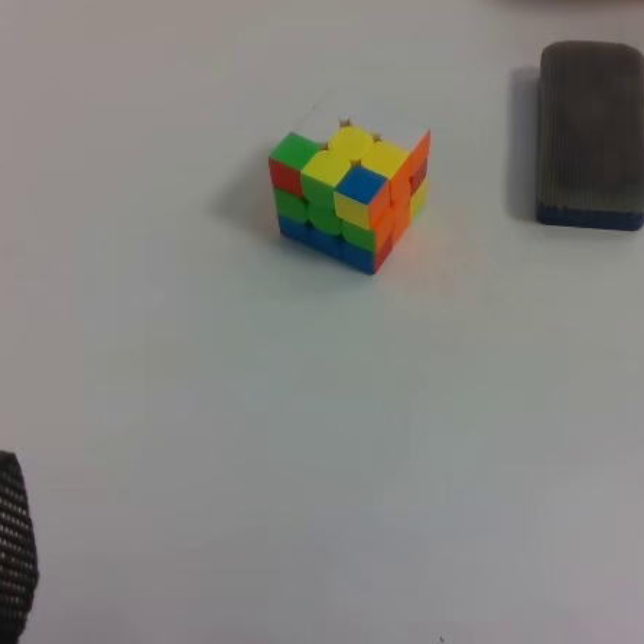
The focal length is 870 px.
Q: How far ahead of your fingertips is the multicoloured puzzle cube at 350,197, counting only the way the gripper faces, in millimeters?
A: about 205 millimeters
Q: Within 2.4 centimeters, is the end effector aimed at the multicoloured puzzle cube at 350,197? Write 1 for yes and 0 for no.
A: 1
